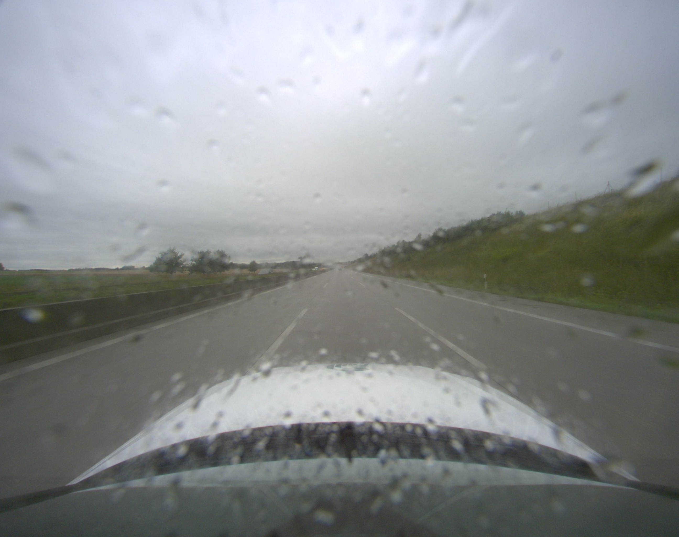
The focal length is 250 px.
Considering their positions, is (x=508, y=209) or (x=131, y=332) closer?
(x=131, y=332)

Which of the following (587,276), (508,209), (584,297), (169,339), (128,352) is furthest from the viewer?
(508,209)

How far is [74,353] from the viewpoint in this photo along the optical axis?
190 inches

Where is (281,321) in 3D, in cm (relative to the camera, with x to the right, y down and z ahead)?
(-185, 158, 748)

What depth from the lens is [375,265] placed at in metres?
65.6

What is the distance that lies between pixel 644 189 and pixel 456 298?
974 inches

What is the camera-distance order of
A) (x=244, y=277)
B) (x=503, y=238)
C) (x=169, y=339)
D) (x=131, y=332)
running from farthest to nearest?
(x=503, y=238)
(x=244, y=277)
(x=131, y=332)
(x=169, y=339)

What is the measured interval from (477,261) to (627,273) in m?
17.5

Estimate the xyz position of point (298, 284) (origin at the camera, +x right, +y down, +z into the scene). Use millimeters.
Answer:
(-4635, 1722, 25711)

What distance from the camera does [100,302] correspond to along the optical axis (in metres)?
6.24

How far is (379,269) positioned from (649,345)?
2405 inches

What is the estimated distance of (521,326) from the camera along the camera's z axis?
21.2 feet

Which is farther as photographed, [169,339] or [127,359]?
[169,339]

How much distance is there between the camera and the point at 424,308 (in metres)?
9.39

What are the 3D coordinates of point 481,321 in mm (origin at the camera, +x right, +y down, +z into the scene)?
(3893, 1505, 7181)

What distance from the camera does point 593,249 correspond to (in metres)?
16.8

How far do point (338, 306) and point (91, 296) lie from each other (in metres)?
7.37

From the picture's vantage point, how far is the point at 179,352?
4.82 meters

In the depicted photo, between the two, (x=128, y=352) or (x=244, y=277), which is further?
(x=244, y=277)

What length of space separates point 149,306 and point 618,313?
47.5ft

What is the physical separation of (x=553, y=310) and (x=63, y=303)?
13649 mm

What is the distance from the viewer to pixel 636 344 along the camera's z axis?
4.90 meters

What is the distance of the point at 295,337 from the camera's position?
6.06 meters
